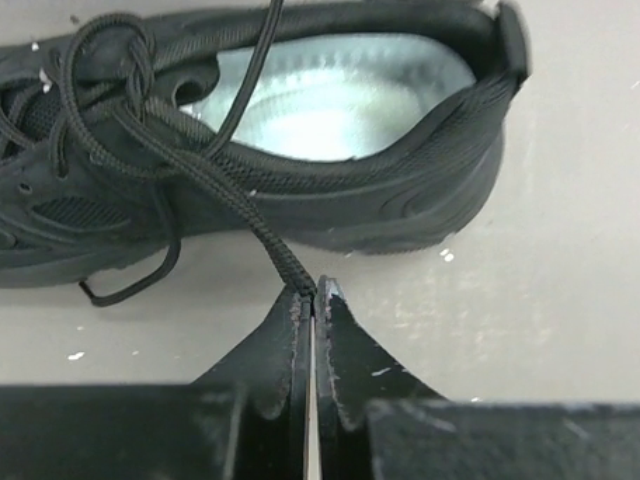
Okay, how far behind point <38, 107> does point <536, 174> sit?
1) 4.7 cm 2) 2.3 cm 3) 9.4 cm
3
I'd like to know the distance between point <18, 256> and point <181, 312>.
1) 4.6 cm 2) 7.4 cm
2
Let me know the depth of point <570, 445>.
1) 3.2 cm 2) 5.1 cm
1
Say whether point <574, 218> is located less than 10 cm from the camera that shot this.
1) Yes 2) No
2
